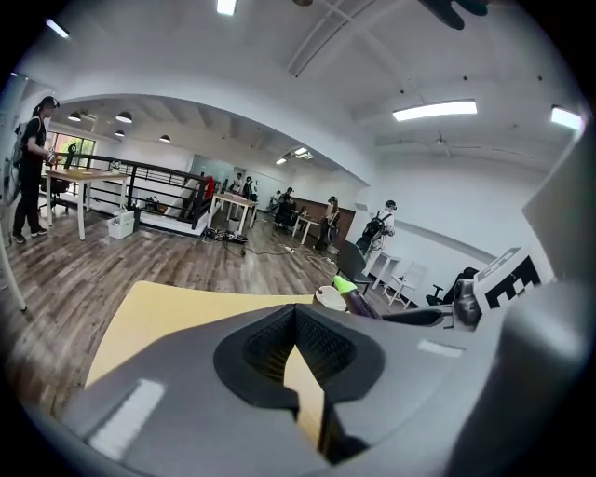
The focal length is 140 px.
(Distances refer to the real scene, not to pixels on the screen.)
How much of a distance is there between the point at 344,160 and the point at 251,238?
2.799 meters

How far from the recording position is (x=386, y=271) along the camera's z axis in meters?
2.963

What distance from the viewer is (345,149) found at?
2.842 metres

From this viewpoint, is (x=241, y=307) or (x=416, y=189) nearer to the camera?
(x=241, y=307)

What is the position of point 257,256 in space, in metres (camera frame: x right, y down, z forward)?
(-0.636, 0.359, 2.363)

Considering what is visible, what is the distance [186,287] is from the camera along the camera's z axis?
3.631ft

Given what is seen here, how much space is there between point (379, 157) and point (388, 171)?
518 mm

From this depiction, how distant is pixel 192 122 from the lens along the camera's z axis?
4.059 m

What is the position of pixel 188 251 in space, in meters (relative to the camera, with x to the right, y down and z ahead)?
(-1.477, 0.213, 1.690)

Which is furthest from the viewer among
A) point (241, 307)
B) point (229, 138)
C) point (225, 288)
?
point (229, 138)

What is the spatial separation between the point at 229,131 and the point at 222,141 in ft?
1.585

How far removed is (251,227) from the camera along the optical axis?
407.7cm

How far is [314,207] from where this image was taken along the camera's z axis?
244.64 inches

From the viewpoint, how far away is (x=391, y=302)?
2.158 m

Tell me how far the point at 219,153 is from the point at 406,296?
761.4 centimetres

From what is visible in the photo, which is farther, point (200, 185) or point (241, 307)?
point (200, 185)

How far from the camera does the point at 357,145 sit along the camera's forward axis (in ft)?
9.569

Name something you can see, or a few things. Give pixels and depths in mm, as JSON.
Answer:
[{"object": "eggplant", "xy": [359, 300], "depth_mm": 191}]
